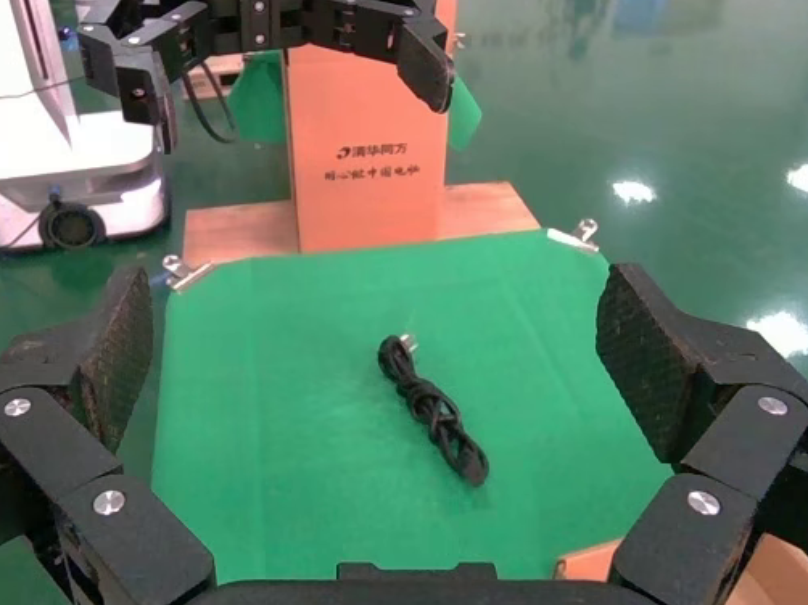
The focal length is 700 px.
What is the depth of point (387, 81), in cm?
174.9
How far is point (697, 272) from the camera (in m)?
1.884
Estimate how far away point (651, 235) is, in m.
2.034
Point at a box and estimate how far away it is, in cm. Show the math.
Location: (366, 132)
Endpoints: (290, 150), (446, 139)
Size in the image = √((446 − 290)² + (150 − 139)²) = 156 px
True size ≈ 41.5 cm
Depth = focal length × true size ÷ size in the image = 700 × 41.5 ÷ 156 = 186.2 cm
